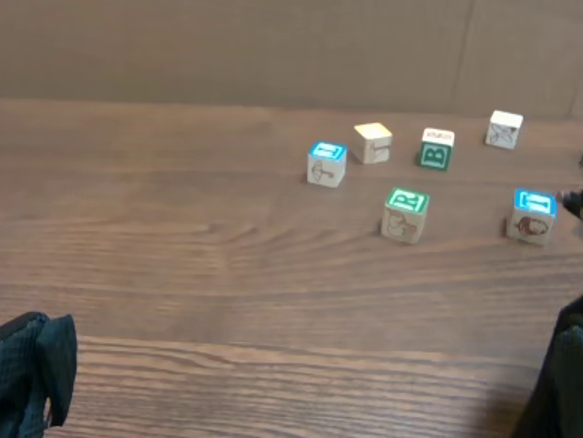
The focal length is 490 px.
is the pale cube seen at (328, 153) over 1.9 centimetres wide
Answer in JSON. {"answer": true}
How far from the camera would you say the pale cube seen at (328, 153) is, in centimeters? Answer in JSON. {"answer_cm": 45.2}
